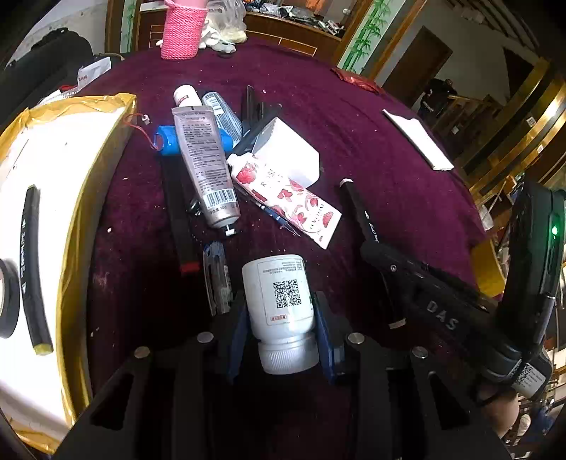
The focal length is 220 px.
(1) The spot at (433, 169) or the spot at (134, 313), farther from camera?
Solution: the spot at (433, 169)
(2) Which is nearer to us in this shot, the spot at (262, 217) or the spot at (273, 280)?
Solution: the spot at (273, 280)
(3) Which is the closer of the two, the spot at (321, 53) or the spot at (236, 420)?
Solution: the spot at (236, 420)
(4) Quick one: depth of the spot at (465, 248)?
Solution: 0.270 metres
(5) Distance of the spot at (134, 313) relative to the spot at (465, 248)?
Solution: 0.434 metres
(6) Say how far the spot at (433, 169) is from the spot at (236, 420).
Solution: 0.514 metres
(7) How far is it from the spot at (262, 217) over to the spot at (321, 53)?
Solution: 1.226 metres
